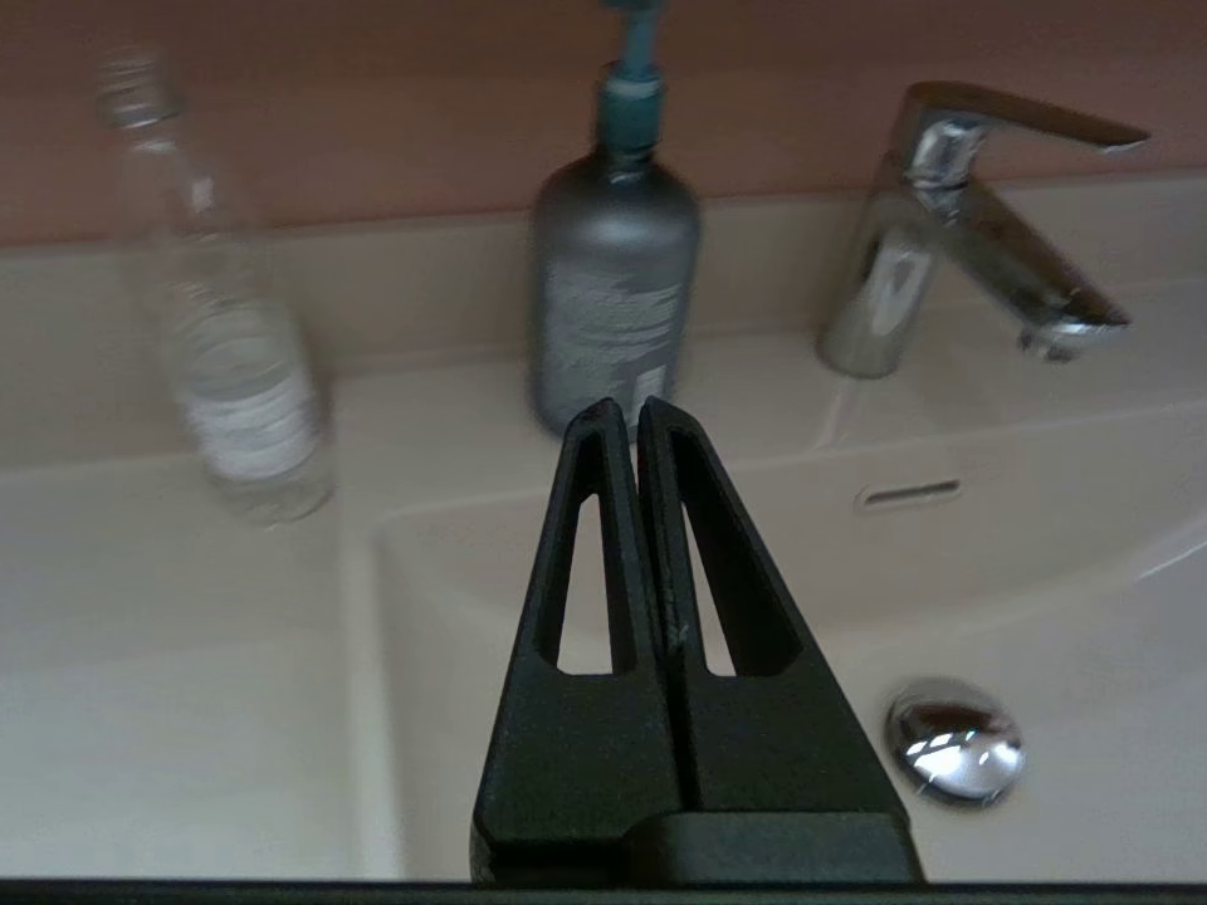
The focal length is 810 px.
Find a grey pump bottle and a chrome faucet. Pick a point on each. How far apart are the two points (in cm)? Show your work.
Grey pump bottle: pixel (615, 209), depth: about 33.3 cm
Chrome faucet: pixel (934, 209), depth: about 38.0 cm
Offset across the image: about 15.5 cm
Depth offset = 38.0 - 33.3 = 4.7 cm
Distance = sqrt(offset across the image^2 + depth offset^2) = sqrt(15.5^2 + 4.7^2) = 16.2 cm
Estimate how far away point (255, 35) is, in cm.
35.6
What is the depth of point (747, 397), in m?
0.457
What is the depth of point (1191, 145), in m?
0.490
